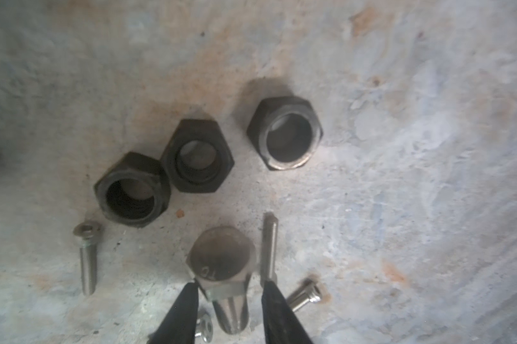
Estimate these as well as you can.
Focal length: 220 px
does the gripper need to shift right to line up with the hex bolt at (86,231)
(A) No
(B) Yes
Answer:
A
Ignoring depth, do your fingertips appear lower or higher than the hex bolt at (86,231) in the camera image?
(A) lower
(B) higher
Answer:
A
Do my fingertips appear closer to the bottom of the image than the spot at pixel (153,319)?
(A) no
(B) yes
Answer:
A
